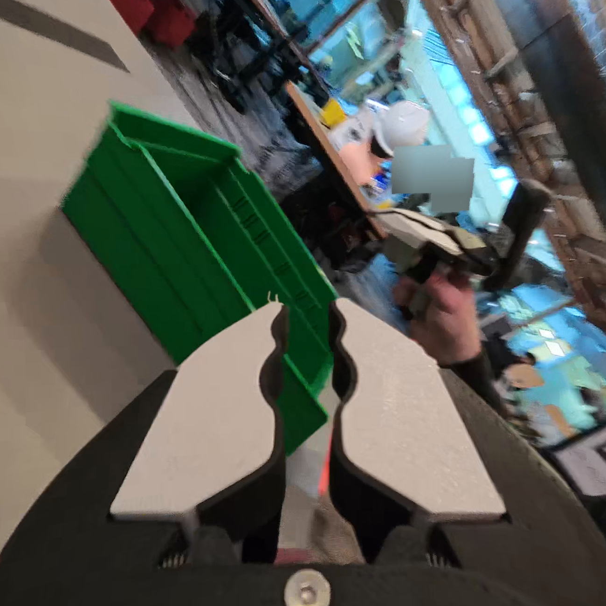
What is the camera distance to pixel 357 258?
229.1 centimetres

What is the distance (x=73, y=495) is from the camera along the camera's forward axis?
0.063m

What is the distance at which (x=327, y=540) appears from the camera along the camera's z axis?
36.9cm

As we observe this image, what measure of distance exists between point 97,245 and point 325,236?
1890mm

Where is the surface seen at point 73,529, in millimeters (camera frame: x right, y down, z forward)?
(-37, 36, 58)

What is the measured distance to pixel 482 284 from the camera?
1.508 feet

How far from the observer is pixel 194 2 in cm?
388.9

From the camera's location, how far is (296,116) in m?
1.800

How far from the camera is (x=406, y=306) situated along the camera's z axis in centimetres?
47.0

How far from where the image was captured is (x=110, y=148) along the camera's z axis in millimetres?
290

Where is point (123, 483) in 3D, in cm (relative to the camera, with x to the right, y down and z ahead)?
(-3.2, 3.2, 6.5)

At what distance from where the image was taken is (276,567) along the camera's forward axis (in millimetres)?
49

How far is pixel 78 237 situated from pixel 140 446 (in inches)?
12.11

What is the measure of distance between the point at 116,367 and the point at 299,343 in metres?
0.240

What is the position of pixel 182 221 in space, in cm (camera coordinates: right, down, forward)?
(-8.8, -5.8, 28.5)
